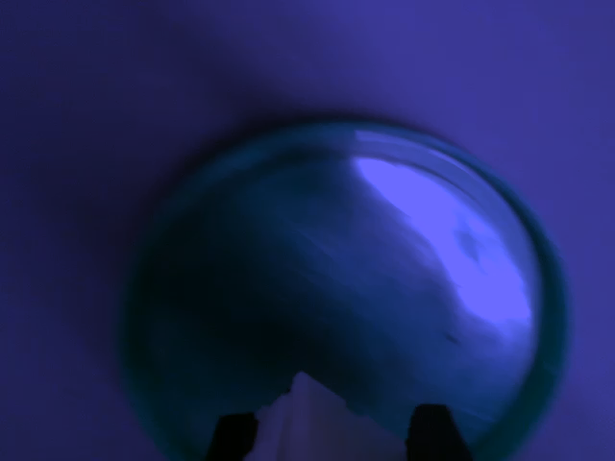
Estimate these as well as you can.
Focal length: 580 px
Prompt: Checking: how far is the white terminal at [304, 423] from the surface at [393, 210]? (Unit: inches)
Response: About 1.8 inches

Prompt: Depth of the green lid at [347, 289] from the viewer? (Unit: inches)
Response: About 4.8 inches

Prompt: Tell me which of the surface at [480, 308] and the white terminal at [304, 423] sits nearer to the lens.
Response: The white terminal at [304, 423]

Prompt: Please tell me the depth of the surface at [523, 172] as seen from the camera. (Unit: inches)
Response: About 4.7 inches

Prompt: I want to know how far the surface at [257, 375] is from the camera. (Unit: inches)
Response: About 5.0 inches

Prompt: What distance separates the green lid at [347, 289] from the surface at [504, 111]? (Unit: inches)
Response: About 1.9 inches

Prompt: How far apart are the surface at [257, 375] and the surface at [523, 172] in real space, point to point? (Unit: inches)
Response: About 2.8 inches

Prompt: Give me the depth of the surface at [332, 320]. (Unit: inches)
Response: About 4.9 inches

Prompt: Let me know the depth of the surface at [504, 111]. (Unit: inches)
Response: About 4.5 inches

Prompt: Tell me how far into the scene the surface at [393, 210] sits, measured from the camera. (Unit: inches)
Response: About 4.6 inches

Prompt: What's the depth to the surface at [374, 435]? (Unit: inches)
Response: About 4.0 inches

